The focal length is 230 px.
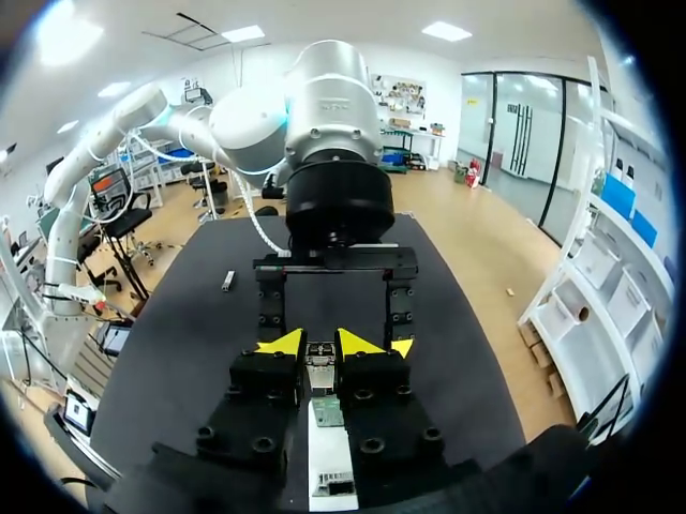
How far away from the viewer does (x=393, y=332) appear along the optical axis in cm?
16.9

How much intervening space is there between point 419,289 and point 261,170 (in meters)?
0.35

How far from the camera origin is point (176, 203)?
2811mm

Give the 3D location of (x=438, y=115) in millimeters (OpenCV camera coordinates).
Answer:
(2086, -2566, 3376)

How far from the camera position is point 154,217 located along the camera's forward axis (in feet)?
8.11

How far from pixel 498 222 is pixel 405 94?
8.947ft

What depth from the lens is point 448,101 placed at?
319.6cm

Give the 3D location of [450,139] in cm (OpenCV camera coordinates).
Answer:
(241.8, -219.5, 364.9)

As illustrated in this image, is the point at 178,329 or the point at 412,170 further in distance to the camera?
the point at 412,170

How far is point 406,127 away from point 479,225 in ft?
7.91

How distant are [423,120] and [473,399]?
4451 millimetres

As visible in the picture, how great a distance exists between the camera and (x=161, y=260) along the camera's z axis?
1694 millimetres

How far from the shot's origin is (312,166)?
121 millimetres

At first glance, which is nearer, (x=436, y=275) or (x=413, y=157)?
(x=436, y=275)

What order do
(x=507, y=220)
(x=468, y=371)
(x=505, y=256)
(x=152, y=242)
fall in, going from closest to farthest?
(x=468, y=371), (x=505, y=256), (x=152, y=242), (x=507, y=220)

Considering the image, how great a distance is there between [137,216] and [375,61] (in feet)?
13.33

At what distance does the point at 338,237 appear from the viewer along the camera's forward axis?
14.8 centimetres

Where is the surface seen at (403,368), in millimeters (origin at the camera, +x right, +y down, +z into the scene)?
(27, 44, 72)

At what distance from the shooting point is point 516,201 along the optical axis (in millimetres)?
2673

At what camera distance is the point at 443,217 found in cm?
222.8

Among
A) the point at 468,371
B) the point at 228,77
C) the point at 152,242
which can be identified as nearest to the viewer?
the point at 468,371

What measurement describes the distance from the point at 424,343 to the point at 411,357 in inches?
1.44

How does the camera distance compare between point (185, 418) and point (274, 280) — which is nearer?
point (274, 280)
